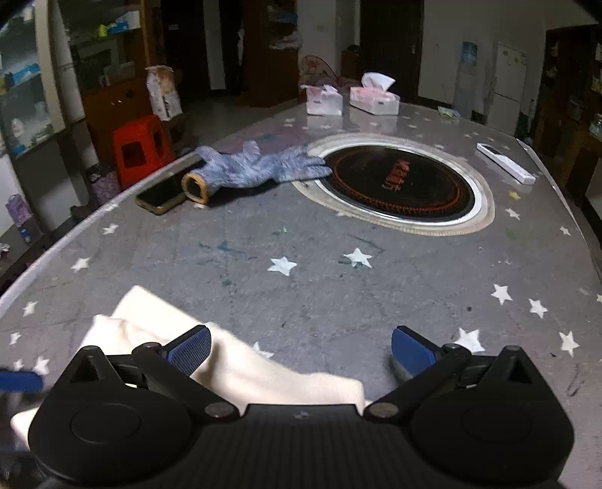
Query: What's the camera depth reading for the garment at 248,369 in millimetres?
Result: roughly 157 mm
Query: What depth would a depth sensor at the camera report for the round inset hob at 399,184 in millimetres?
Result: roughly 362 mm
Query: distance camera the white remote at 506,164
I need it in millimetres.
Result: roughly 414 mm
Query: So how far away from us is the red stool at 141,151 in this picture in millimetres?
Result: roughly 1574 mm
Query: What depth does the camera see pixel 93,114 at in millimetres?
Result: roughly 1335 mm
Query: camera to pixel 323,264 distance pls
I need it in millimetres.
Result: roughly 244 mm
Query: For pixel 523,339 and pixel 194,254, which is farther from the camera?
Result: pixel 194,254
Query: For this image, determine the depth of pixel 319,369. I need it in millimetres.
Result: roughly 173 mm
